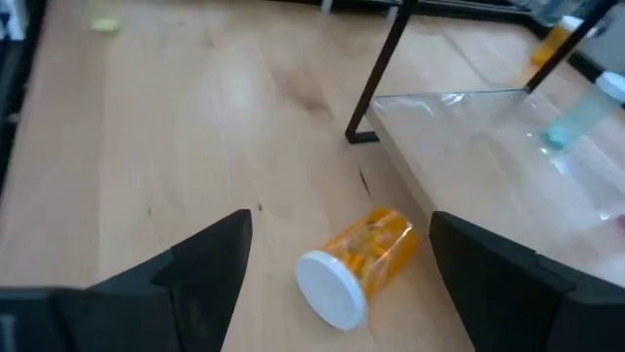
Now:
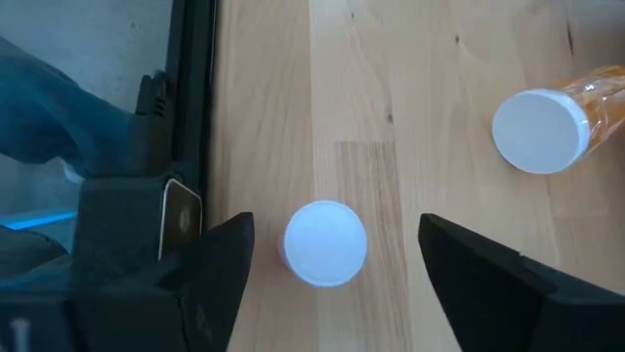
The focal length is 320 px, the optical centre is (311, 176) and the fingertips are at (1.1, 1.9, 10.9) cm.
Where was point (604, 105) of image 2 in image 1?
[366, 250]
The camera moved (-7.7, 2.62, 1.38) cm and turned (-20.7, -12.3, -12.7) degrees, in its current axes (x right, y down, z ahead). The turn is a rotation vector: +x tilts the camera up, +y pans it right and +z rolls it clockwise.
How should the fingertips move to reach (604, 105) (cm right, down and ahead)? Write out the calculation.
In image 1: (366, 250)
Lens distortion: small
With the camera's turn undone = (366, 250) rotated by (20.7, 12.3, 12.7) degrees = (433, 153)
Parallax in x = 433 − 604 = -171 px
Pixels from centre = 433 − 311 = 122 px
Depth = (focal length × move right − pixels from centre × move ahead) / parallax = (320 × (-7.7) − 122 × 1.38) / (-171) = (-2464 − 168.36) / (-171) = -2632.36 / (-171) = 15.4 cm
Right of the camera ≈ 14.3 cm
Down from the camera ≈ -3.5 cm
From the fingertips = (right, down, depth) − fingertips = (14.3, -3.5, 15.4) − (1.1, 1.9, 10.9) = (13.2, -5.4, 4.5) cm
Would the fingertips close on that exact spot? no
